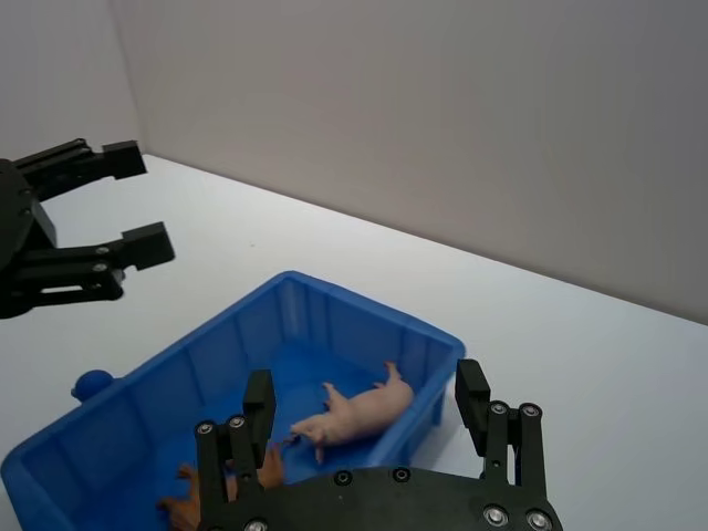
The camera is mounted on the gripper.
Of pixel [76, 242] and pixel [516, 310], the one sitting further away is pixel [76, 242].
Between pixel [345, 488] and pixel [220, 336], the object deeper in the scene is pixel [220, 336].
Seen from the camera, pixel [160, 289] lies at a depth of 0.50 m.
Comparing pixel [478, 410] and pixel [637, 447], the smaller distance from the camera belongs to pixel [478, 410].
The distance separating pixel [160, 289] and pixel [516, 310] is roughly 0.39 m.
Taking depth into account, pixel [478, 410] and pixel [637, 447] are 0.25 m apart.
